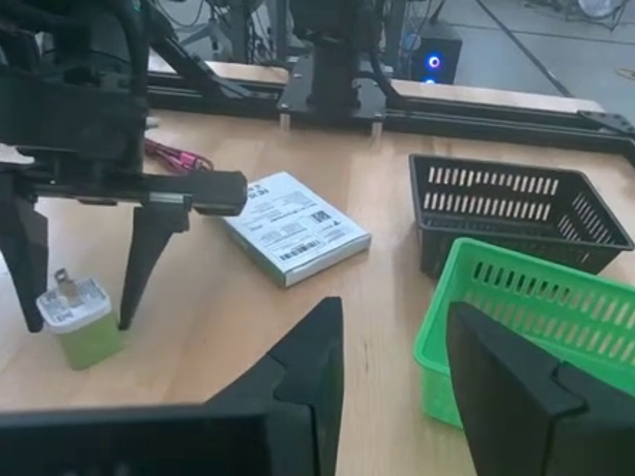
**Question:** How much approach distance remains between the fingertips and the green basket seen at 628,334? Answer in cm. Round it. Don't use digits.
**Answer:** Sixteen centimetres.

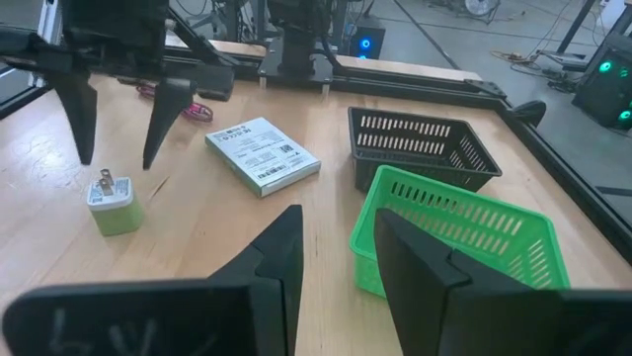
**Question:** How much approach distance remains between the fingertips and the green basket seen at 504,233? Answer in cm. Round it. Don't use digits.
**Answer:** Sixteen centimetres.

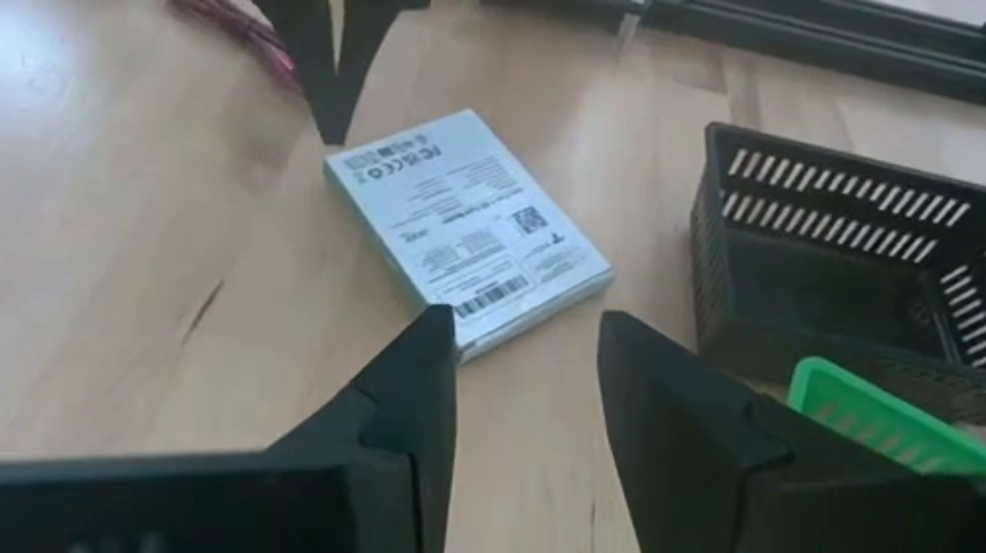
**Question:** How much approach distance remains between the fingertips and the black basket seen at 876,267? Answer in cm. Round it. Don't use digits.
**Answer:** Twenty-one centimetres.

